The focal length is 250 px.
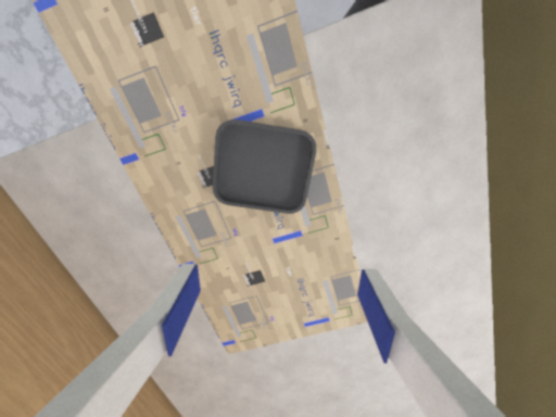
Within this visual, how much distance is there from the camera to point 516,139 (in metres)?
0.531

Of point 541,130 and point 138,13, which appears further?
point 541,130

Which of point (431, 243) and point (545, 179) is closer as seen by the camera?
point (431, 243)

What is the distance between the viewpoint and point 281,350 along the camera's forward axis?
562mm

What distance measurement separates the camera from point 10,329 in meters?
0.438

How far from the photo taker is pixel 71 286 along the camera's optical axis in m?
0.562

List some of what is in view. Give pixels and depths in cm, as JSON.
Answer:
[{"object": "tray", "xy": [263, 166], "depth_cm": 40.4}]

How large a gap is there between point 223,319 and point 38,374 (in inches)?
13.25

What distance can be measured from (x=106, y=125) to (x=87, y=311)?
1.483 ft

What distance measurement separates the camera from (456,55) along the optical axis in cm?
34.9

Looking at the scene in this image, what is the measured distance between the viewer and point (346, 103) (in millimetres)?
372

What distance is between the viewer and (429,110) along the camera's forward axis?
37.5 centimetres

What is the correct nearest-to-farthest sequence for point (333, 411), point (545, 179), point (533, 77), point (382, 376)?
point (533, 77), point (545, 179), point (382, 376), point (333, 411)

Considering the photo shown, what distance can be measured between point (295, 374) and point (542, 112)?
0.735 metres

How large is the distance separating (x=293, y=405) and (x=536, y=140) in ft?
2.626

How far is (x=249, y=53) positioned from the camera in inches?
13.71

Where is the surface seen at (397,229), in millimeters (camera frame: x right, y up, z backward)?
(216, -38, -449)

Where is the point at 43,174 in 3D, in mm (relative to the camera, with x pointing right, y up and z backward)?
(-388, 57, -414)
